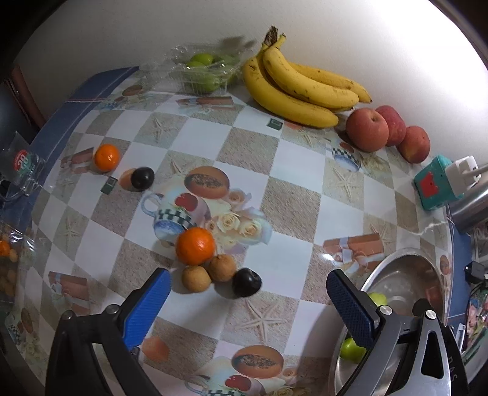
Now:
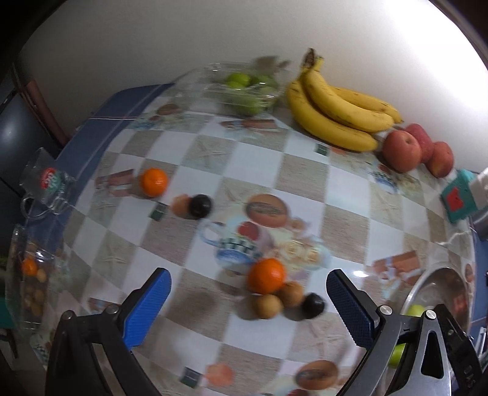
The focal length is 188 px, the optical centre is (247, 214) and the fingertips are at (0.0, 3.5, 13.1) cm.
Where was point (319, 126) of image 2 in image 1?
[273, 101]
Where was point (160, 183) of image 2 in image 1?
[111, 158]
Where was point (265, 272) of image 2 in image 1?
[189, 241]
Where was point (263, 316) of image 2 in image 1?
[192, 290]
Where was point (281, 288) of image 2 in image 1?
[211, 260]
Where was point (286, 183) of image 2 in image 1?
[231, 156]
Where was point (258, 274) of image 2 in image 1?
[182, 243]
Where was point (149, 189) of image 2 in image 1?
[102, 163]
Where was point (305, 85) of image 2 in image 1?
[263, 61]
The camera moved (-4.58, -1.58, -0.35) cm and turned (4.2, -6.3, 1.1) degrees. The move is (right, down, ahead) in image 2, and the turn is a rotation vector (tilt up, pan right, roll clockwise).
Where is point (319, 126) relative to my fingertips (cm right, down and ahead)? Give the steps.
Match in image 1: (273, 101)
Lens distortion: too large to triangulate
Estimated depth ≈ 24.0 cm
Right of the camera ≈ 10.7 cm
Down from the camera ≈ -13.0 cm
Offset = (right, down, depth) - fingertips = (10.7, -13.0, 24.0) - (0.0, 3.5, 13.1) = (10.7, -16.5, 10.9) cm
Would the fingertips close on that exact spot? no
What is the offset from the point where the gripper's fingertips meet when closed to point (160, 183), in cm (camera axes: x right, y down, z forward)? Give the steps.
Match in image 1: (111, 158)
Lens distortion: too large to triangulate
Estimated depth ≈ 20.9 cm
Right of the camera ≈ -10.5 cm
Down from the camera ≈ -3.8 cm
Offset = (right, down, depth) - fingertips = (-10.5, -3.8, 20.9) - (0.0, 3.5, 13.1) = (-10.5, -7.3, 7.8) cm
Would the fingertips close on that exact spot? no
